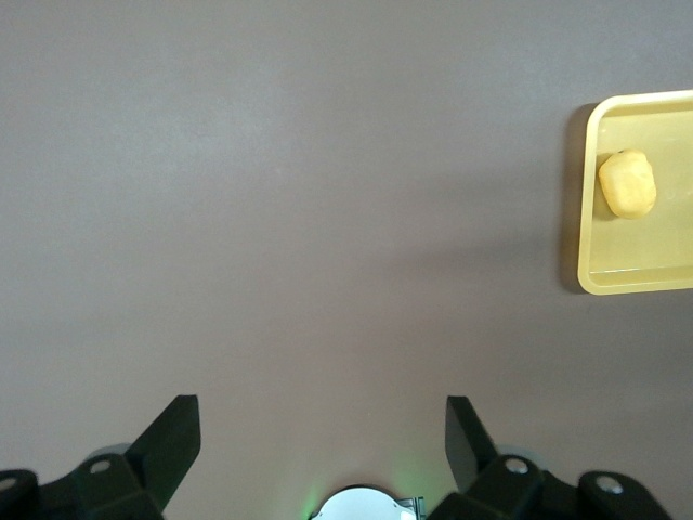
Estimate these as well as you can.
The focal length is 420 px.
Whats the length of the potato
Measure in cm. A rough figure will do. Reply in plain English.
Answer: around 9 cm
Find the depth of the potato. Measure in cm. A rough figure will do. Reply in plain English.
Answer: It's roughly 54 cm from the lens.
